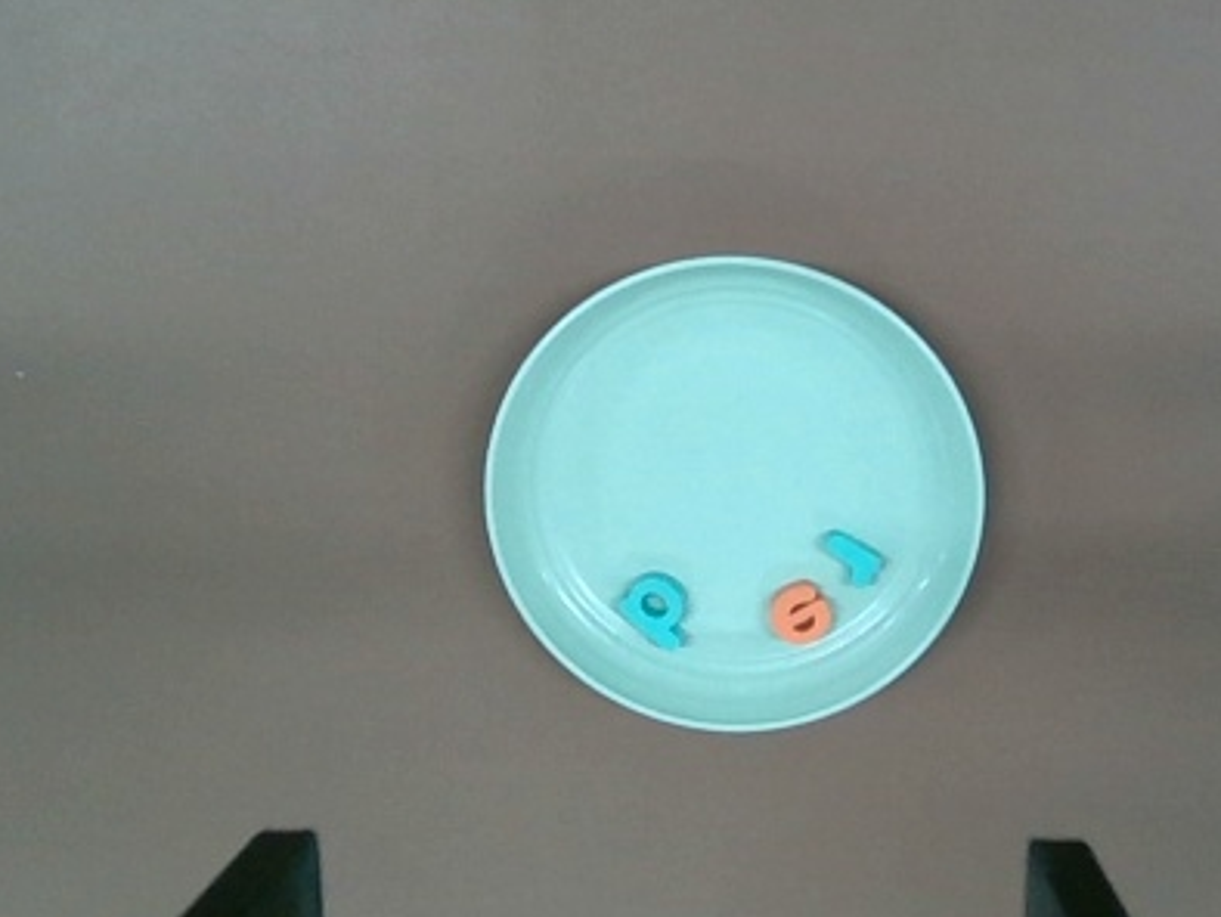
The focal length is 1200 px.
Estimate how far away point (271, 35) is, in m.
0.458
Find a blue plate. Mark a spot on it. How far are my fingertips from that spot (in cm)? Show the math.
Where the fingertips would meet: at (684, 865), depth ≈ 16.4 cm
Blue plate: at (739, 463), depth ≈ 49.2 cm
Forward = object depth − fingertip depth = 49.2 − 16.4 = 32.8 cm
Right of the fingertips ≈ 0.1 cm
Down from the fingertips ≈ -4.6 cm
Distance = √(forward² + right² + down²) = √(32.8² + 0.1² + (-4.6)²) = 33.1 cm
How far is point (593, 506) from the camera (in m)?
0.499
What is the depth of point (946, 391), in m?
0.464
